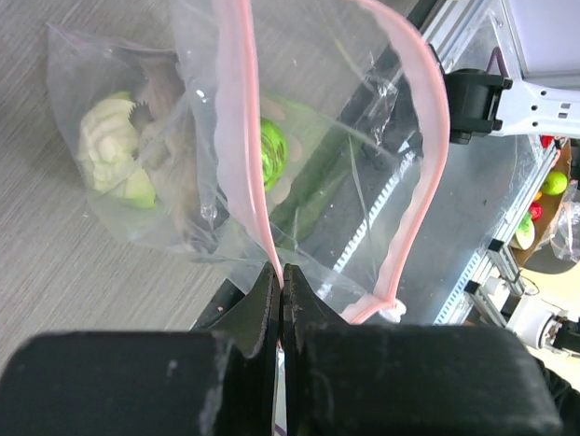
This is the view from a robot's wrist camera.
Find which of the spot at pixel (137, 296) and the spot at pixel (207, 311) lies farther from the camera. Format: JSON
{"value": "spot at pixel (207, 311)"}
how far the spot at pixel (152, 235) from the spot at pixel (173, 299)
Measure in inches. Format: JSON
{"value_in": 3.3}
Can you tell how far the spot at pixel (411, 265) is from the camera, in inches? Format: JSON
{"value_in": 26.4}
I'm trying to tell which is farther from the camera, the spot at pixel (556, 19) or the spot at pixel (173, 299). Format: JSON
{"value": "spot at pixel (556, 19)"}
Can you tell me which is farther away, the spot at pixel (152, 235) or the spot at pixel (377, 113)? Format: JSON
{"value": "spot at pixel (377, 113)"}
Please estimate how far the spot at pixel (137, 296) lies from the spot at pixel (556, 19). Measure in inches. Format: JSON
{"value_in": 31.2}
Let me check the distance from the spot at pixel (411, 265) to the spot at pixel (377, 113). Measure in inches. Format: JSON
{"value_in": 11.8}
